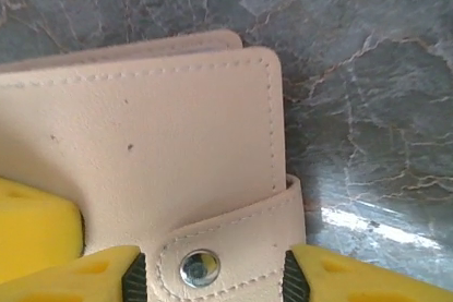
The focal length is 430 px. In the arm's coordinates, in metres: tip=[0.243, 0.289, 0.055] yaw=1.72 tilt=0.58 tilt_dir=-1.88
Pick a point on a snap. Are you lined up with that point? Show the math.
Snap: pixel (200, 268)
Going straight down, the gripper lands at: (234, 243)
Gap right in the image ~ -0.007 m
Gap up in the image ~ -0.007 m
Image right, in the arm's axes = (cos(yaw), sin(yaw)) = (cos(1.72), sin(1.72)) = (-0.149, 0.989)
Image up, in the arm's axes = (-sin(yaw), cos(yaw)) = (-0.989, -0.149)
Move = gap right * image right + gap up * image up = -0.007 * (-0.149, 0.989) + (-0.007) * (-0.989, -0.149) = (0.008, -0.006) m
Goal = tip + move = (0.243, 0.289) + (0.008, -0.006) = (0.251, 0.283) m
Length of the move = sqrt(0.008**2 + (-0.006)**2) = 0.010 m
Lined up (within 0.02 m)? 0.010 < 0.02, so yes
